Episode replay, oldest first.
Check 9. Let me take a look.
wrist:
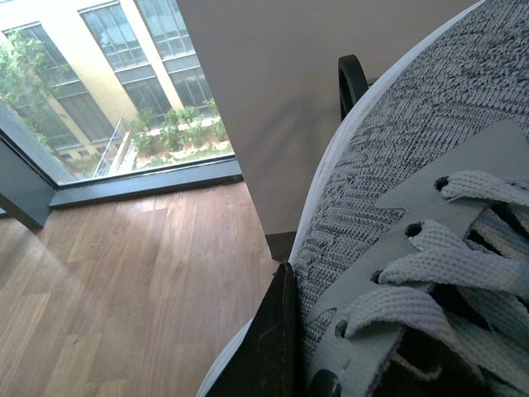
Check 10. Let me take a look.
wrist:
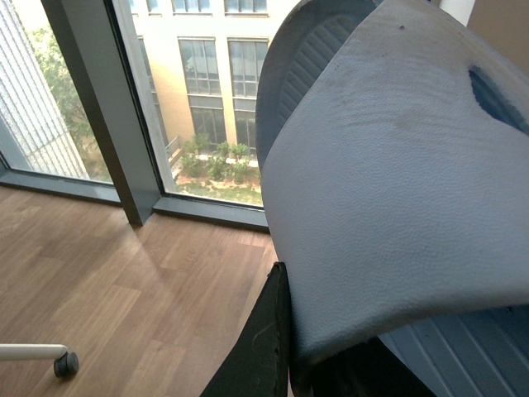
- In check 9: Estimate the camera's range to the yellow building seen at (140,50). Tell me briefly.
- Approximately 86.6 cm.
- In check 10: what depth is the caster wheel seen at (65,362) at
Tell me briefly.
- Its depth is about 76.9 cm.
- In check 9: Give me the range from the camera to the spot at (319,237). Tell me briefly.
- Approximately 9.0 cm.
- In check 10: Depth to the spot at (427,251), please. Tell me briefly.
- Its depth is about 6.1 cm.
